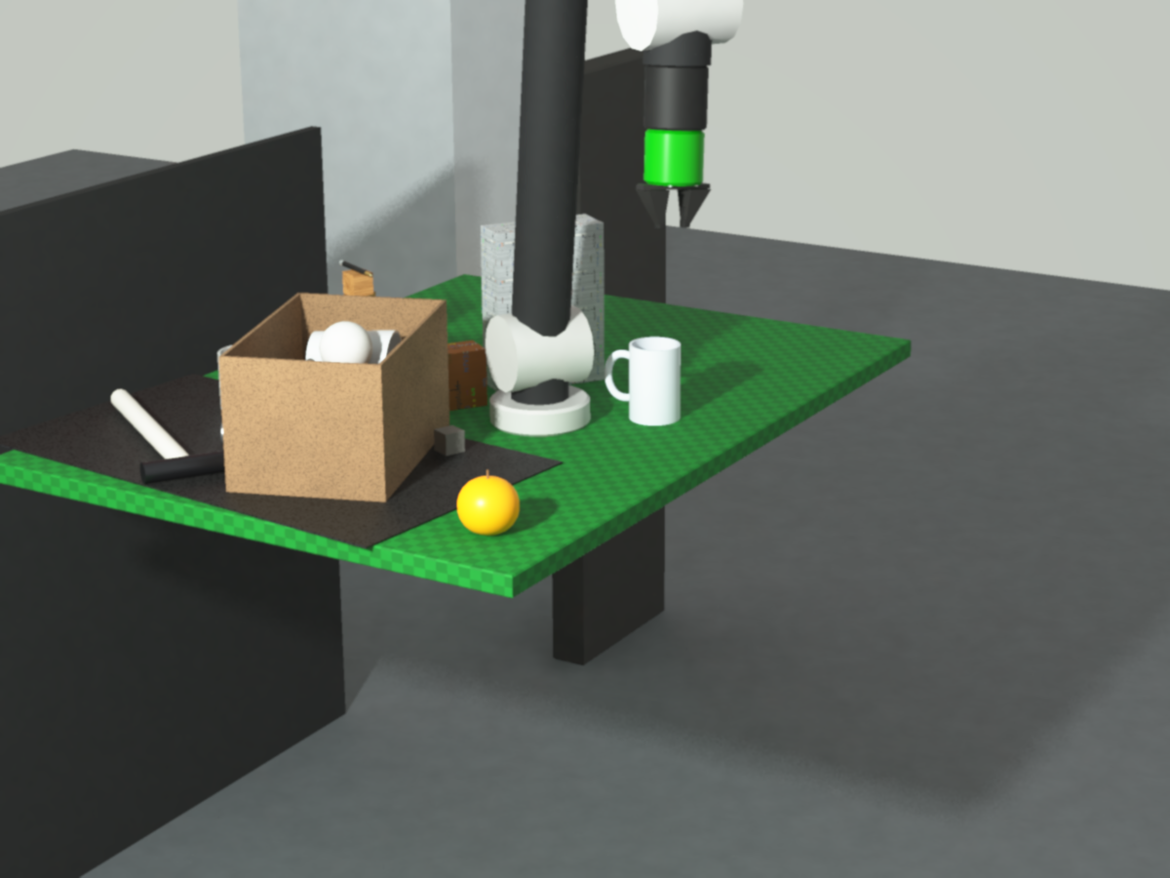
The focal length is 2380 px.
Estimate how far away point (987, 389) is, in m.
6.162
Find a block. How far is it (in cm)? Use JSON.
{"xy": [357, 283], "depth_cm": 326.8}
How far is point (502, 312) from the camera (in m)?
3.226
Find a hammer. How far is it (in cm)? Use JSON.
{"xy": [166, 447], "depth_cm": 297.6}
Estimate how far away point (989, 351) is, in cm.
649.4
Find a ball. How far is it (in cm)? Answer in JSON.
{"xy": [345, 343], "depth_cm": 294.5}
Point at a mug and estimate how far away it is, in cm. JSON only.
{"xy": [650, 379], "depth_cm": 310.7}
